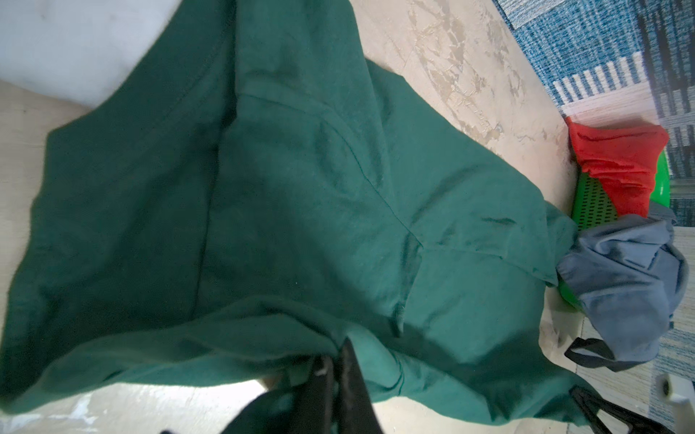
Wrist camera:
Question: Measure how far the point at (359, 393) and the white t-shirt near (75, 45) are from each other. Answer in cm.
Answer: 19 cm.

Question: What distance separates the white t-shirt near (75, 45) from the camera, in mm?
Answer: 116 mm.

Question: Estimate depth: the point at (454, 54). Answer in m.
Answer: 0.30 m.

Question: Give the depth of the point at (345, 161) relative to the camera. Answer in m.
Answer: 0.20 m.

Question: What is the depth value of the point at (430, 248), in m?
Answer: 0.27 m.

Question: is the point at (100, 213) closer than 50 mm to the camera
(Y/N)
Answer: N.

